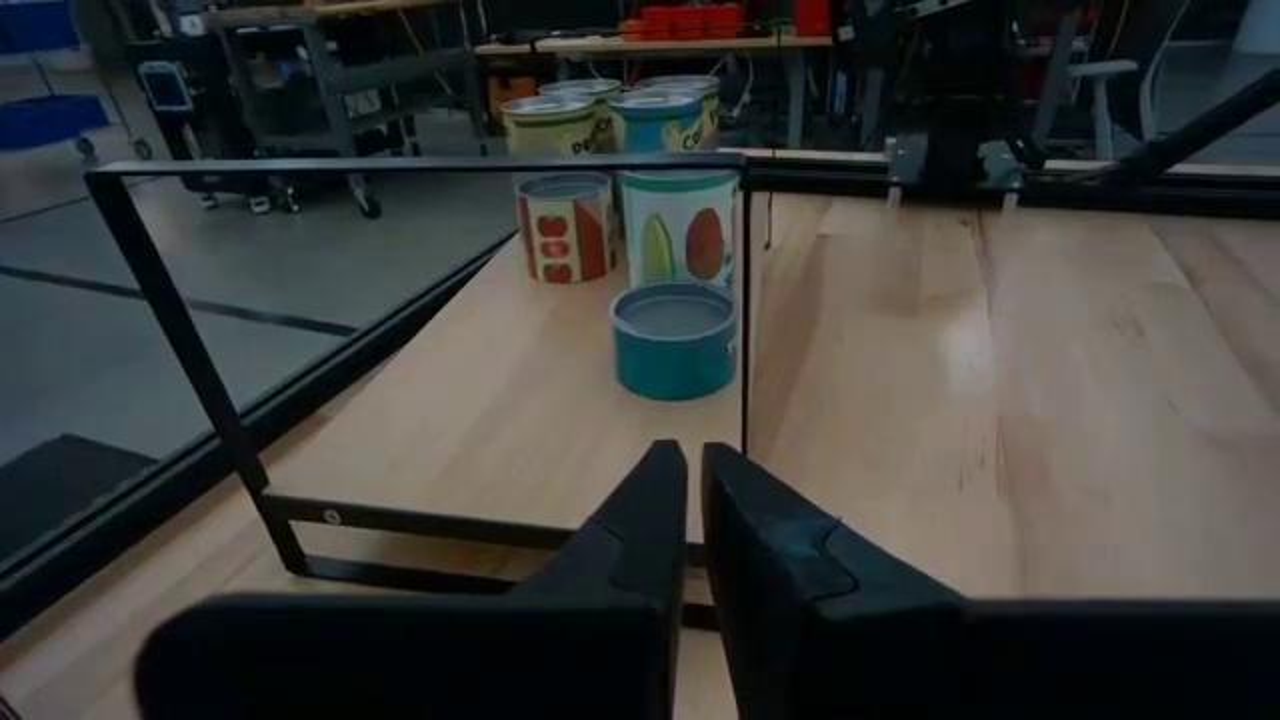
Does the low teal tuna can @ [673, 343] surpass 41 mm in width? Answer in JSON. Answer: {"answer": true}
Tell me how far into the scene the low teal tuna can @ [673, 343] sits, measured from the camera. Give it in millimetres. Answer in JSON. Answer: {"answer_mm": 299}
